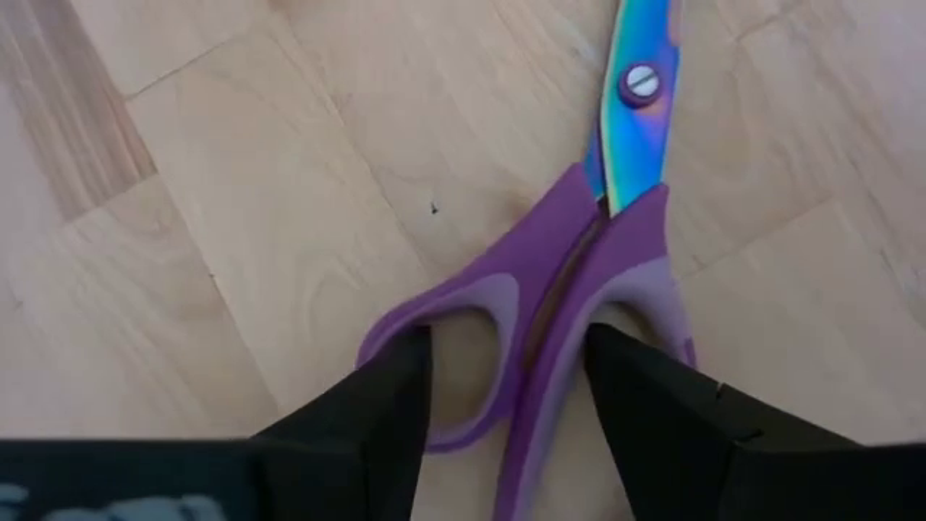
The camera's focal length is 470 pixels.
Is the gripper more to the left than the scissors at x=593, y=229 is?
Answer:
yes
